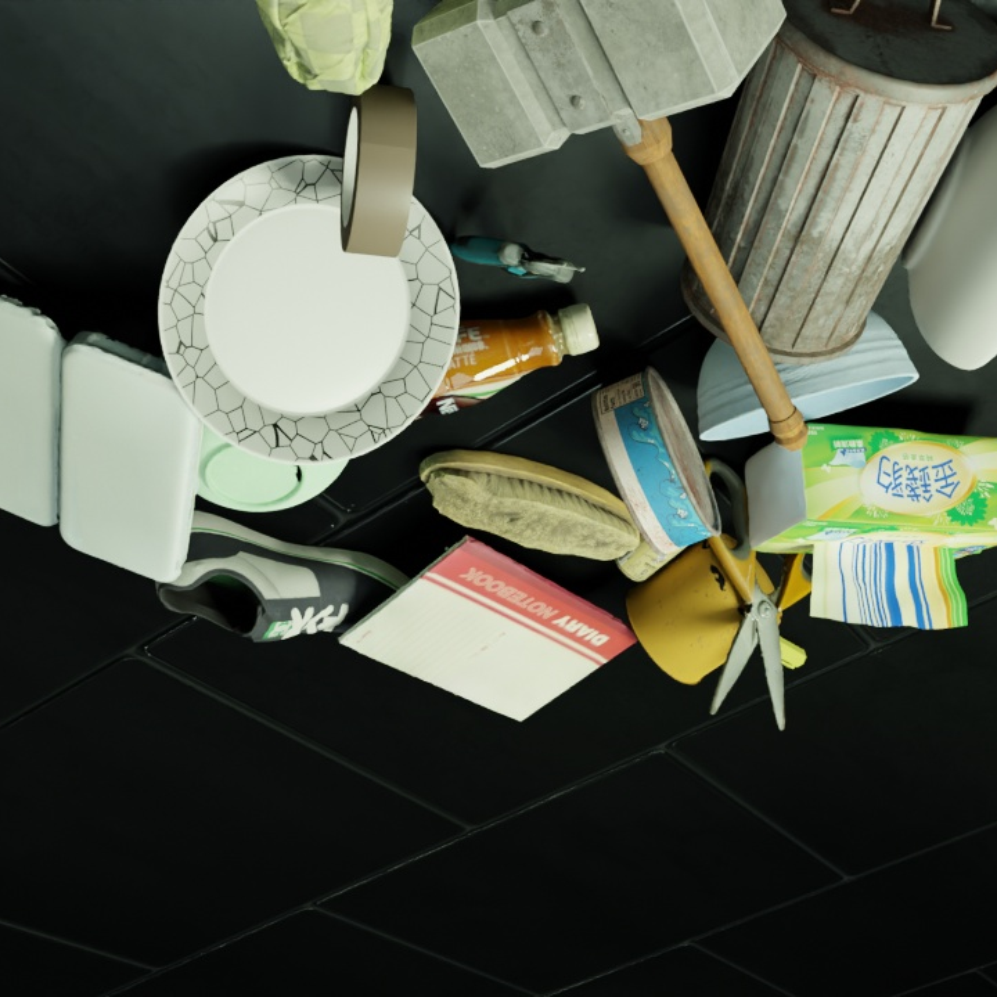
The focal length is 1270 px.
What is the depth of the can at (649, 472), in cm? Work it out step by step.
Edges: (620, 380), (690, 544)
Actual size ≈ 12.7 cm
Size in pixels = √((690 - 620)² + (544 - 380)²) = 178 px
Distance from the camera = focal length · actual size / size in pixels = 1270 · 12.7 / 178 = 90.6 cm
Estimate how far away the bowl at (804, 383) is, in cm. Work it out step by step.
Edges: (696, 396), (910, 358)
Actual size ≈ 14.9 cm
Size in pixels = √((910 - 696)² + (396 - 358)²) = 217 px
Distance from the camera = focal length · actual size / size in pixels = 1270 · 14.9 / 217 = 87.2 cm
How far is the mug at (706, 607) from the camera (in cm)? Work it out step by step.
Edges: (645, 650), (760, 564)
Actual size ≈ 12.3 cm
Size in pixels = √((760 - 645)² + (650 - 564)²) = 144 px
Distance from the camera = focal length · actual size / size in pixels = 1270 · 12.3 / 144 = 108.5 cm
